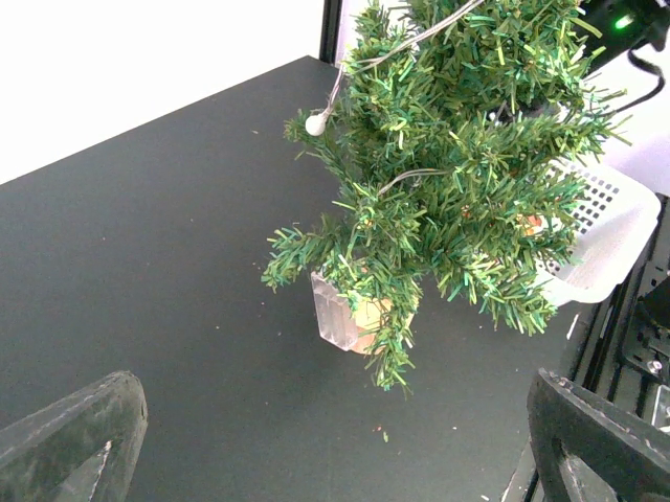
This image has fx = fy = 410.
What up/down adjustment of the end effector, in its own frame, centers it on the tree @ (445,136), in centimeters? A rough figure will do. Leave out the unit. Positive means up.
3
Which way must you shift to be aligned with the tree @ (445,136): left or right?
right
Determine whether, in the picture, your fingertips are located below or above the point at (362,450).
above
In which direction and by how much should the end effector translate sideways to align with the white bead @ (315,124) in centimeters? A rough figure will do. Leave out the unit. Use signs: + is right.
-2
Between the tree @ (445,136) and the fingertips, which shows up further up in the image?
the tree @ (445,136)
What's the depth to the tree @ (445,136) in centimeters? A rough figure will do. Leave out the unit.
22
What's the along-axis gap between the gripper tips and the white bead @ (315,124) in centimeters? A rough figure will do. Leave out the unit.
25
